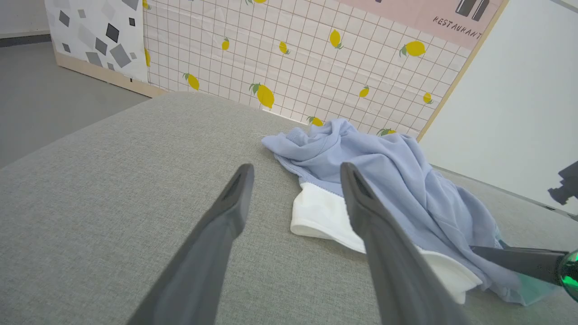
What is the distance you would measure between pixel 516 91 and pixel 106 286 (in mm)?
1432

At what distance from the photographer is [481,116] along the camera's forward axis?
3.307ft

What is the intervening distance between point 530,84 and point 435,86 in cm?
50.2

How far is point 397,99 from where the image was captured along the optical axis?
34.60 inches

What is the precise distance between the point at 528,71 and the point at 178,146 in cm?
135.2

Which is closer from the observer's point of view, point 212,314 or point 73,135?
point 212,314

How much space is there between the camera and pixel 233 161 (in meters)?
0.30

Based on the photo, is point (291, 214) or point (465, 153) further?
point (465, 153)

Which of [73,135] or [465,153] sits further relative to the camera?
[465,153]

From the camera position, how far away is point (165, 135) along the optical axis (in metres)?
0.32

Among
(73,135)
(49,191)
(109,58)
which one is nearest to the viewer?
(49,191)

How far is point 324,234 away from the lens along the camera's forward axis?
217 millimetres

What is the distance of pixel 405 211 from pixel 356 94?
72.7 centimetres

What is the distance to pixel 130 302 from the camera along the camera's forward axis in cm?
15.3

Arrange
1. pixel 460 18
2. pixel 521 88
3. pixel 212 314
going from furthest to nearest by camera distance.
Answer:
pixel 521 88 → pixel 460 18 → pixel 212 314

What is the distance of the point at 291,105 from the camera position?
3.215 feet

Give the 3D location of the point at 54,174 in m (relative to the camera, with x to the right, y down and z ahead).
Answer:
(-0.249, 0.022, 0.223)

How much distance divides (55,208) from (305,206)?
239 millimetres

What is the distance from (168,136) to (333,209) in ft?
0.82

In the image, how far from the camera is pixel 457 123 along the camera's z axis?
1.05 meters

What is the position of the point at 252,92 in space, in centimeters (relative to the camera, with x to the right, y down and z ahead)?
(-15.8, -27.4, 98.6)

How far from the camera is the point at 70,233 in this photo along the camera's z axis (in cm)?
17.9

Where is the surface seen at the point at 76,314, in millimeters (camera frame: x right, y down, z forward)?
(-146, 111, 140)
